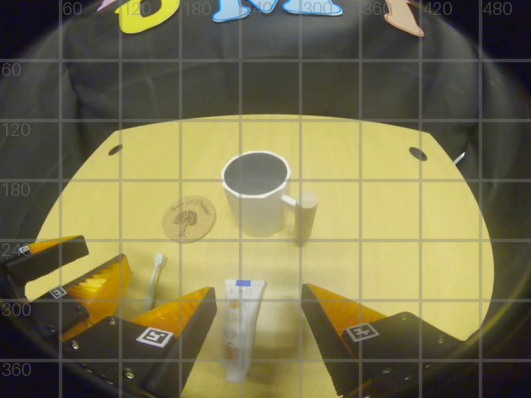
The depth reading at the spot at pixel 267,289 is 233 millimetres.
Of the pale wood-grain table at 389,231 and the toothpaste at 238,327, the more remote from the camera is the pale wood-grain table.
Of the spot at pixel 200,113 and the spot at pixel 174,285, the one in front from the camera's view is the spot at pixel 174,285.
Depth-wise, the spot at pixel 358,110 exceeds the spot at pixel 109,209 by 152 millimetres.
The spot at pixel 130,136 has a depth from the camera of 532 millimetres.
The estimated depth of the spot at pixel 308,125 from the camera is 470 millimetres.
